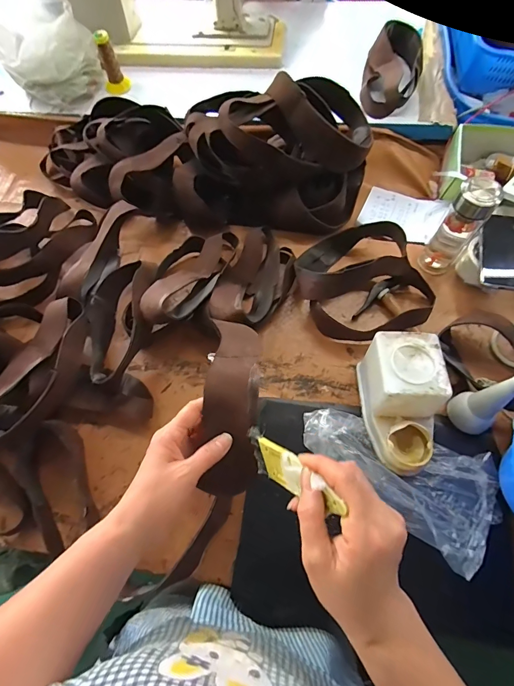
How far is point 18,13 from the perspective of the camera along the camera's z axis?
81.2cm

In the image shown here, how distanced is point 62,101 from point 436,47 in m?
0.919

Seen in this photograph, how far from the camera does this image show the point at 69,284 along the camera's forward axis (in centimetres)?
67.7

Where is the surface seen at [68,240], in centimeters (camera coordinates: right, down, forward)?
(-38.1, -20.6, 74.2)

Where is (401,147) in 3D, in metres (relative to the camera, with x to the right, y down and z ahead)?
(0.334, -0.450, 0.846)

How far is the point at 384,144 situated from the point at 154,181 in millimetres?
534

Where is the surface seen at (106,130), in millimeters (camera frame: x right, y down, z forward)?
(-311, -437, 757)

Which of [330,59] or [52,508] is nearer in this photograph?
[52,508]

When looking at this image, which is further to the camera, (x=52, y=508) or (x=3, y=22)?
(x=3, y=22)

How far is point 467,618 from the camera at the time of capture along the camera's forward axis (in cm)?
57.0

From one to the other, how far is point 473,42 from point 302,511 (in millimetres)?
1122

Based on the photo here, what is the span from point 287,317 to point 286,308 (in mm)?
20

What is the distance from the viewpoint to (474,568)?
1.700 feet

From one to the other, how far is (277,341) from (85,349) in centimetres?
35.2

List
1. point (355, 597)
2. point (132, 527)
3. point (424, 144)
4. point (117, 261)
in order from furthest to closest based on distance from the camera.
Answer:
point (424, 144), point (117, 261), point (132, 527), point (355, 597)

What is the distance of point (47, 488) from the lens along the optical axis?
2.001 ft

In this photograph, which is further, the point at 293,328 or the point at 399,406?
the point at 293,328

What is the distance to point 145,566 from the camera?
0.568 metres

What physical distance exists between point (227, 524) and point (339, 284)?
0.447 metres

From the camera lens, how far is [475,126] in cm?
81.3

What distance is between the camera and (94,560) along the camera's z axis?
11.94 inches

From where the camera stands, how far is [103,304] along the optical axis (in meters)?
0.712

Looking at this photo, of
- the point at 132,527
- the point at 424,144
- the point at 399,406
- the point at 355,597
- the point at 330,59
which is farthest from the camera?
the point at 330,59
